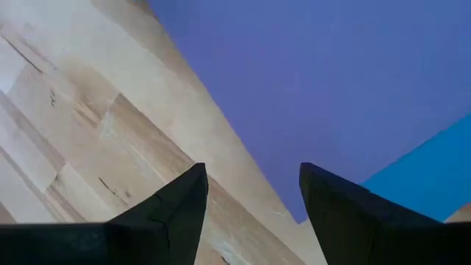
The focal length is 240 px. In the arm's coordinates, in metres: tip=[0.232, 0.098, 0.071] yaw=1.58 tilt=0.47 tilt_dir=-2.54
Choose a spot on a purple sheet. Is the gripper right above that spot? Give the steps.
Purple sheet: at (334, 76)
Going straight down, the gripper lands at: (277, 159)
Offset right in the picture ≈ 0.043 m
Offset up in the picture ≈ 0.063 m
Picture right, in the arm's axes = (cos(yaw), sin(yaw)) = (cos(1.58), sin(1.58)) = (-0.009, 1.000)
Picture up, in the arm's axes = (-sin(yaw), cos(yaw)) = (-1.000, -0.009)
Move = offset right * picture right + offset up * picture up = 0.043 * (-0.009, 1.000) + 0.063 * (-1.000, -0.009) = (-0.063, 0.042) m
Goal = tip + move = (0.232, 0.098) + (-0.063, 0.042) = (0.169, 0.140) m
Length of the move = sqrt((-0.063)^2 + 0.042^2) = 0.076 m
Lined up (within 0.02 m)? 0.076 >= 0.02, so no
